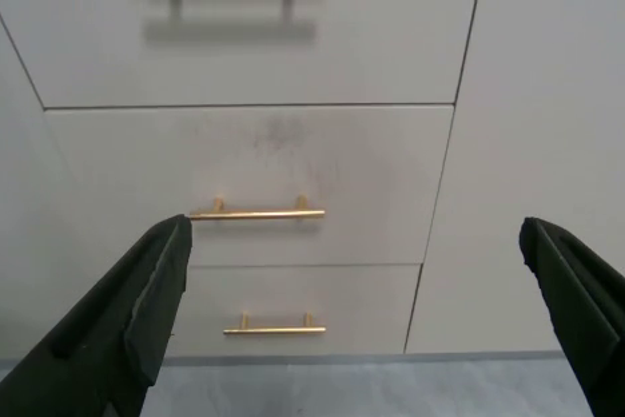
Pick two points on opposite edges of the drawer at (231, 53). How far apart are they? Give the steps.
Actual size ≈ 37.1 cm
Endpoints: (20, 53), (462, 53)
Size in the image = 462 - 20 = 442 px
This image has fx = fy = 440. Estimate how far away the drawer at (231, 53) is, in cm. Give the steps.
Depth = focal length * actual size / size in the image = 440 * 37.1 / 442 = 36.9 cm
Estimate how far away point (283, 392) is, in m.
0.747
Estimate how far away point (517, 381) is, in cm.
75.5
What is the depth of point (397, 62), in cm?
37.5
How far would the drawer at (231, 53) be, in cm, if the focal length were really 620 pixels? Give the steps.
Depth = focal length * actual size / size in the image = 620 * 37.1 / 442 = 52.0 cm
